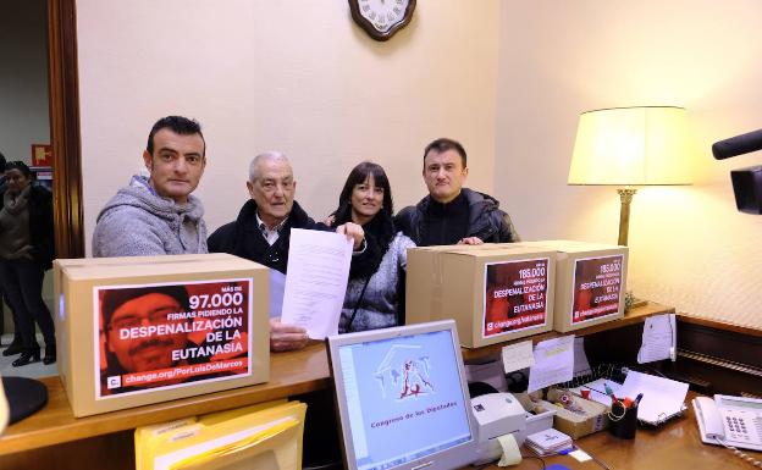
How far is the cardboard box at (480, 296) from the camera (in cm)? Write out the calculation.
Edges: (405, 295), (554, 295)
Actual size ≈ 36.0 cm
Size in pixels = 554 − 405 = 149 px
Focal length ≈ 480 px
Distance = focal length × actual size / size in pixels = 480 × 36.0 / 149 = 116.0 cm
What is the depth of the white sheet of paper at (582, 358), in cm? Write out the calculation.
Edges: (581, 336), (581, 376)
Actual size ≈ 13.5 cm
Size in pixels = 376 − 336 = 40 px
Distance = focal length × actual size / size in pixels = 480 × 13.5 / 40 = 162.0 cm
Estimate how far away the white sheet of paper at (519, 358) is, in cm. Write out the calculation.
Edges: (502, 360), (533, 352)
Actual size ≈ 8.0 cm
Size in pixels = √((533 − 502)² + (360 − 352)²) = 32 px
Distance = focal length × actual size / size in pixels = 480 × 8.0 / 32 = 120.0 cm
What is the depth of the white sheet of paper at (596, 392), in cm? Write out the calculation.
Edges: (571, 388), (611, 403)
Actual size ≈ 13.3 cm
Size in pixels = √((611 − 571)² + (403 − 388)²) = 43 px
Distance = focal length × actual size / size in pixels = 480 × 13.3 / 43 = 148.5 cm
